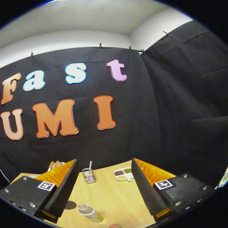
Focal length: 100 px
> If I'm looking through this camera, how far away is the white tray near <123, 174>?
A. 584 millimeters B. 1278 millimeters
A
> depth of point <94, 111>
A. 405 millimeters B. 1446 millimeters C. 215 millimeters D. 766 millimeters
D
> Looking at this photo, what's the depth of point <172, 96>?
A. 3296 millimeters B. 6635 millimeters C. 814 millimeters D. 1638 millimeters
C
> Could you estimate how far point <146, 185> is from the camera?
A. 75 millimeters B. 111 millimeters C. 242 millimeters D. 164 millimeters
A
> From where this photo was taken, how far away is point <168, 119>?
A. 856 millimeters B. 557 millimeters
A
